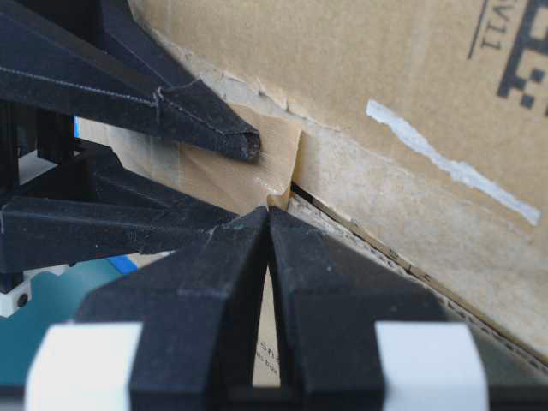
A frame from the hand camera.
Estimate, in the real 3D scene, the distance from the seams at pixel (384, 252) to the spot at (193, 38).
86 mm
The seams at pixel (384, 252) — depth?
The camera is 133 mm from the seams at pixel (384, 252).
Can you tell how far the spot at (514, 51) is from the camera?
I'd estimate 94 mm.
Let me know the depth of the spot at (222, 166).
173 mm from the camera.
